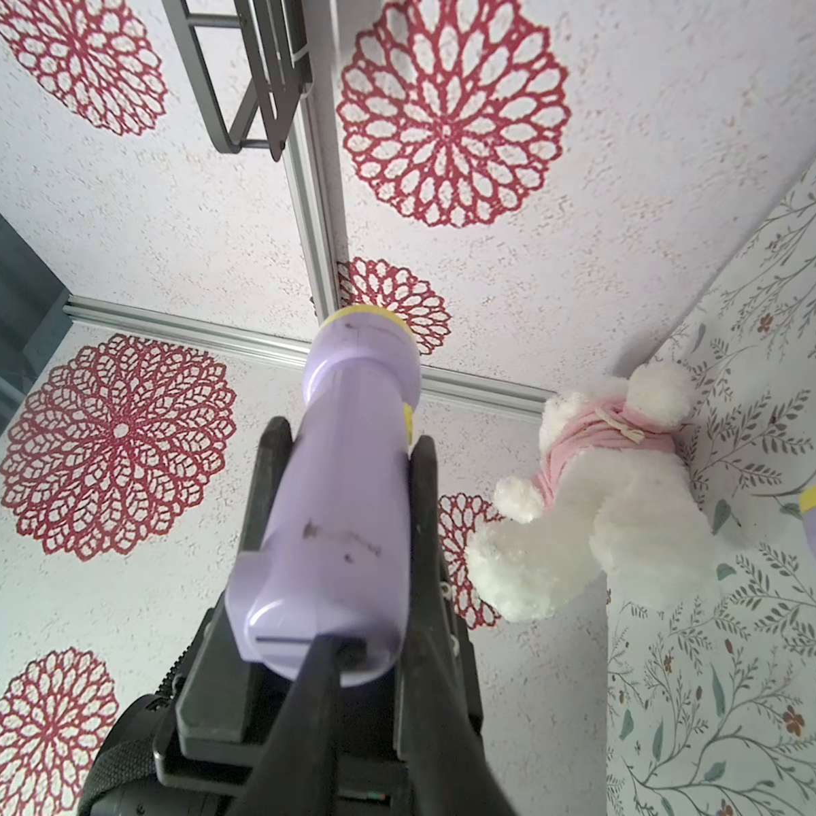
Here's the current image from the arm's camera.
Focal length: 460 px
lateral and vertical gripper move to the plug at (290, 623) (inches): left: 0.6, up: 0.5
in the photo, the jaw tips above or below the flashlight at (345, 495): below
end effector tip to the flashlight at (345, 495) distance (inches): 1.3
